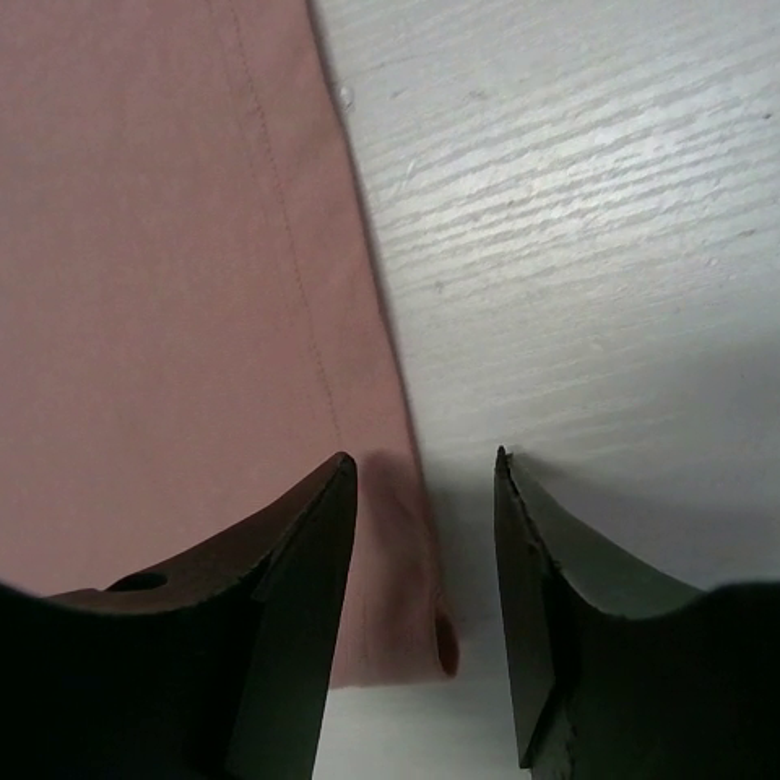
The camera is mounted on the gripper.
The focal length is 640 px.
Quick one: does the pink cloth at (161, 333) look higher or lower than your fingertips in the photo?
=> Higher
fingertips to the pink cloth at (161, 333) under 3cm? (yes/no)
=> No
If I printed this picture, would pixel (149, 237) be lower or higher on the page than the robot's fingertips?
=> Higher
